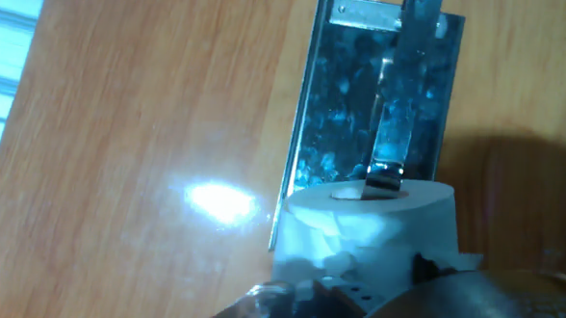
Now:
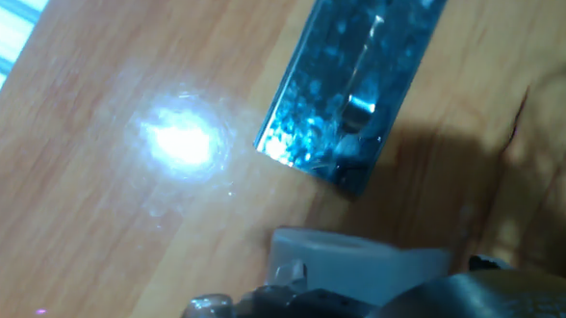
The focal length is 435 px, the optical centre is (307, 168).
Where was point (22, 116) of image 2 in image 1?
[2, 259]
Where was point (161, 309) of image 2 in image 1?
out of view
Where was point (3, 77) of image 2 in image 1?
out of view
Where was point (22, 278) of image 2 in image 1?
out of view
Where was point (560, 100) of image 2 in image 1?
out of view
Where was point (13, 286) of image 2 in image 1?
out of view
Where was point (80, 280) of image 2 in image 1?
out of view
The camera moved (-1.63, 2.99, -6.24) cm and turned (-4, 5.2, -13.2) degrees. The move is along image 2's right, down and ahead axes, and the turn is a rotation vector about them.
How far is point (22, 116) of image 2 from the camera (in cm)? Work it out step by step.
In image 1: (2, 259)
Lens distortion: small
Without the rotation = (2, 259) rotated by (4, -5.2, 13.2) degrees = (-69, 152)
Parallax in x = -69 - 22 = -91 px
Pixels from centre = -69 - 307 = -376 px
Depth = (focal length * move right - pixels from centre * move ahead) / parallax = (435 * (-1.63) - (-376) * (-6.24)) / (-91) = (-709.05 - 2346.24) / (-91) = -3055.29 / (-91) = 33.6 cm
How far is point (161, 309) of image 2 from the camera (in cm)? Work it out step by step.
In image 1: out of view, so can't triangulate
Estimated depth ≈ 35.1 cm
